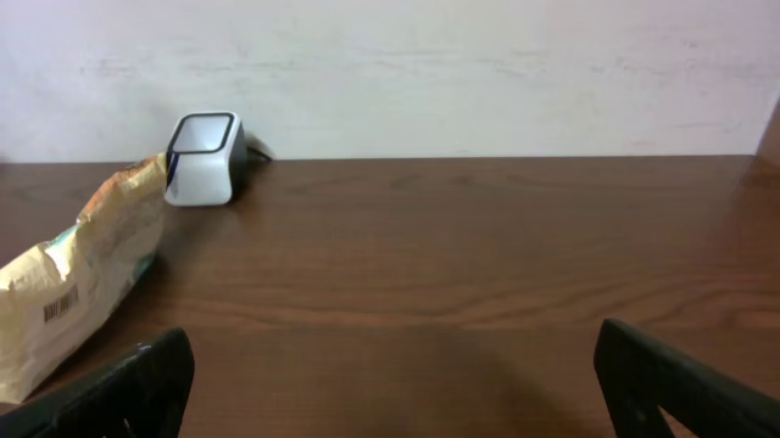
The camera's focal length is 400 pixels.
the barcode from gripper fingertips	0.289 m
